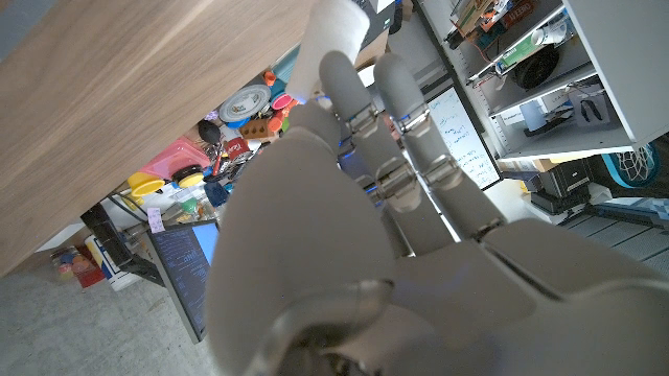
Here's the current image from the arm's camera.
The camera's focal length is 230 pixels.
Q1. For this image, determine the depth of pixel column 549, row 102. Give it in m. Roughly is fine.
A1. approx. 1.42 m

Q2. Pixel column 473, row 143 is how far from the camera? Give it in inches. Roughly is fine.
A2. approx. 71 in

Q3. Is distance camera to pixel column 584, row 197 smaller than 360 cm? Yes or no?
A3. yes

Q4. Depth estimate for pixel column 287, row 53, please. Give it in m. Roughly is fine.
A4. approx. 0.53 m

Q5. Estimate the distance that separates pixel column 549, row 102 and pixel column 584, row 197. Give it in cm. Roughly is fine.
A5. approx. 78 cm

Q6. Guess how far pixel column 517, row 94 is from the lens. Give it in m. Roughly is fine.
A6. approx. 1.72 m

